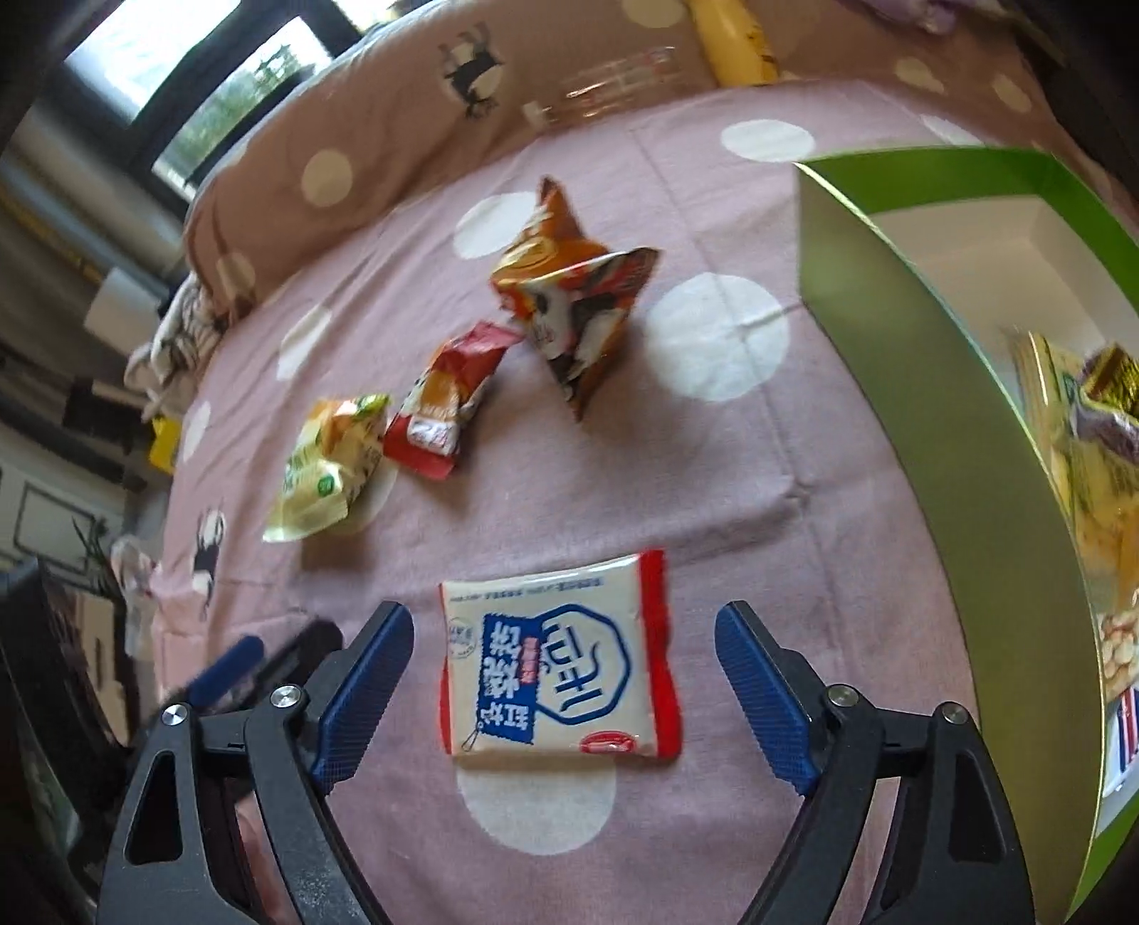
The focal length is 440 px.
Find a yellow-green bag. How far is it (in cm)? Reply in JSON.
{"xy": [324, 464], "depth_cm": 20.3}
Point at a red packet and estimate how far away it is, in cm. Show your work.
Position in the image: (443, 401)
Edges: (409, 469), (485, 321)
Size in pixels = sqrt((485 - 409)**2 + (469 - 321)**2) = 166 px
True size ~ 8.2 cm
Distance = focal length * true size / size in pixels = 440 * 8.2 / 166 = 21.7 cm
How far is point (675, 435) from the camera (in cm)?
16.9
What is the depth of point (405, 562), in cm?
19.9
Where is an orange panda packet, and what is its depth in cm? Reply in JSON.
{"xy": [576, 305], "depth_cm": 15.4}
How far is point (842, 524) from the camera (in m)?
0.132
